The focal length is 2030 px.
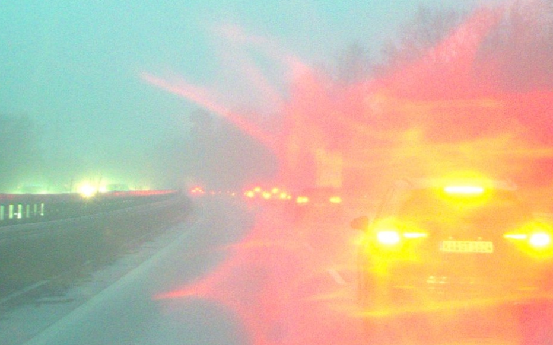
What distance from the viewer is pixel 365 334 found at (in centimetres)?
1790

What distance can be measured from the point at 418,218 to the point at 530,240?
1015 mm

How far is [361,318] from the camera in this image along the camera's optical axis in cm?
1797

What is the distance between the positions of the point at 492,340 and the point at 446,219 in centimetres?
116

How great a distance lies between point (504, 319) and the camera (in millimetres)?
17886

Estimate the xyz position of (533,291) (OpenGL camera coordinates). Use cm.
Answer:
(227, -105, -1795)

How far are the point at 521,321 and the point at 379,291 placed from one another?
4.24 feet

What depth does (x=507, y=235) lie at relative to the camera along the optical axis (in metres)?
18.0

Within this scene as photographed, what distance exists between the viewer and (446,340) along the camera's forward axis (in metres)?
18.0

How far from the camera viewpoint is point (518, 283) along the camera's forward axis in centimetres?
1795

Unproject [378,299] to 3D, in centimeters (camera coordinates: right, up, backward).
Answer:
(90, -111, -1789)

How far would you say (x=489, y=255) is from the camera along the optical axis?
59.1 ft

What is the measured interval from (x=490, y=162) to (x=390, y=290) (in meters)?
1.44

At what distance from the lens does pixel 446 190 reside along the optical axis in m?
18.1

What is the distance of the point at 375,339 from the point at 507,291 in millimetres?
1245

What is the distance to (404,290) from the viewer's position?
17.9 metres

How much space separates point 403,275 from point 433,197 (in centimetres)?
74

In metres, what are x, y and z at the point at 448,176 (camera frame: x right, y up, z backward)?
(1.53, -0.03, -18.09)
